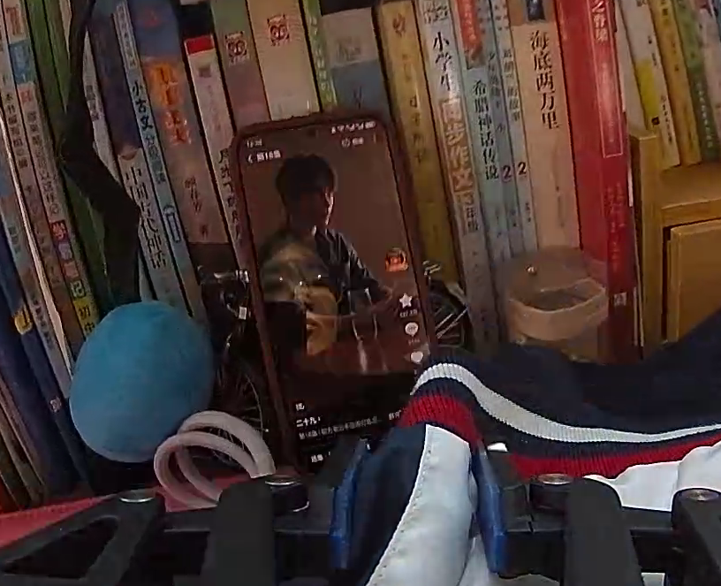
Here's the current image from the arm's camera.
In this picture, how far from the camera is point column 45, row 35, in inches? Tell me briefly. The depth of point column 45, row 35 is 10.5 inches.
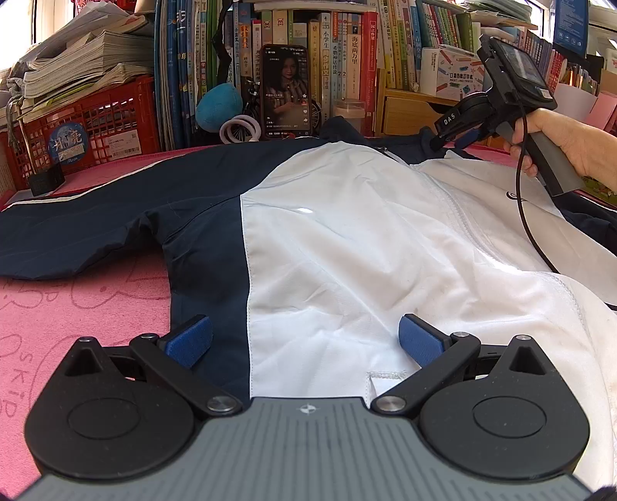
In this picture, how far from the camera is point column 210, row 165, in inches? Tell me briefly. The depth of point column 210, row 165 is 11.0 inches.
